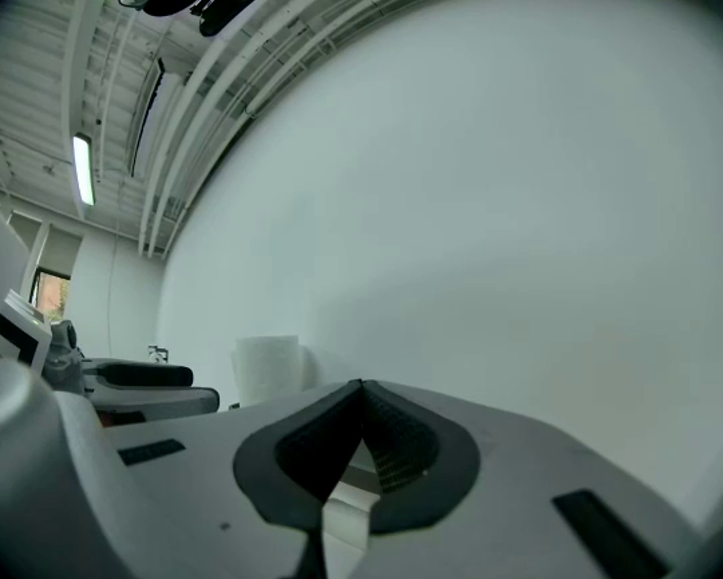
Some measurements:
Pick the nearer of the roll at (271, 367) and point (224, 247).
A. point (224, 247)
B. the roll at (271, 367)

B

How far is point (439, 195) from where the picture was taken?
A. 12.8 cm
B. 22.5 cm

B

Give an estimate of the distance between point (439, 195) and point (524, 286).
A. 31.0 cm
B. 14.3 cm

B

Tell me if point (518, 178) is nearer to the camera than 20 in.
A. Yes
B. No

A

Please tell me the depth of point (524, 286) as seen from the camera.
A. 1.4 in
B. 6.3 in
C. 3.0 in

B

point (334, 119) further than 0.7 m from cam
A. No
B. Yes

A

